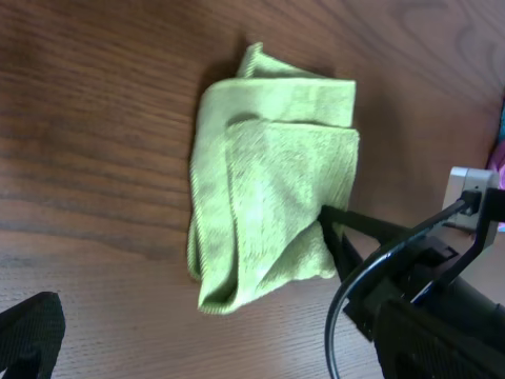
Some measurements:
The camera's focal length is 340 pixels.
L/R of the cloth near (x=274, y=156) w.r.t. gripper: Right
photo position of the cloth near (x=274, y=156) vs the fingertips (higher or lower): Higher
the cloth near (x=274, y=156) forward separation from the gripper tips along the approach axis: 0.174 meters
